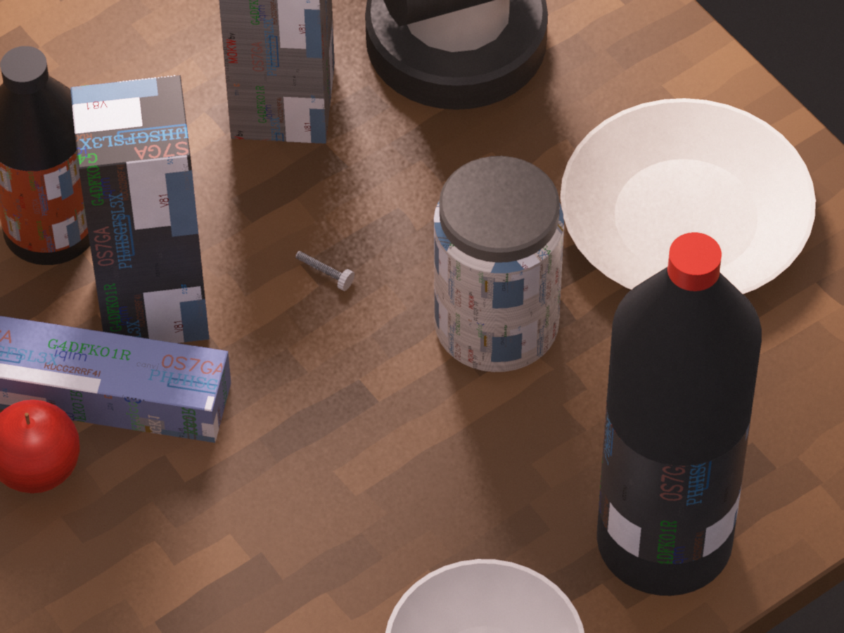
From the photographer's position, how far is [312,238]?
225.5cm

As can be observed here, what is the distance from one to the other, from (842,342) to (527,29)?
1.056 feet

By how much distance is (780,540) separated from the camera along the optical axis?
2115 mm

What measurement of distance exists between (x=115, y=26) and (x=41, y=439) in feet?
1.287

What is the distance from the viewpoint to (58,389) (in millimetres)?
2141

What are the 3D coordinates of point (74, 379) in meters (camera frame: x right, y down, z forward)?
(-0.226, 0.041, 2.142)

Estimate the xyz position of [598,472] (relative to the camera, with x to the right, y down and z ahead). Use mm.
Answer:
(115, 102, 2145)

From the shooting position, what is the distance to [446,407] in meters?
2.175

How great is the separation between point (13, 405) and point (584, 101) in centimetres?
47.8

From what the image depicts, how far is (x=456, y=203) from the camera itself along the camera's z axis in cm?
209.8

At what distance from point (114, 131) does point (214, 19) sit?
33.3 cm

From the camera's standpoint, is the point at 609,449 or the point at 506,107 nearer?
the point at 609,449

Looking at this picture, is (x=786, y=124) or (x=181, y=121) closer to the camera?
(x=181, y=121)

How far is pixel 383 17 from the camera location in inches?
91.42

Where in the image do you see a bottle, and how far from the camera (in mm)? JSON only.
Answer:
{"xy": [39, 163], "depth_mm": 2150}

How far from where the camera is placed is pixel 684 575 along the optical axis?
6.800ft

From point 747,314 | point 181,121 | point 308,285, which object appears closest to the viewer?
point 747,314

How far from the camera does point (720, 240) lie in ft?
7.371

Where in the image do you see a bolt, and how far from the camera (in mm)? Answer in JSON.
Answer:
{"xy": [328, 271], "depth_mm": 2228}
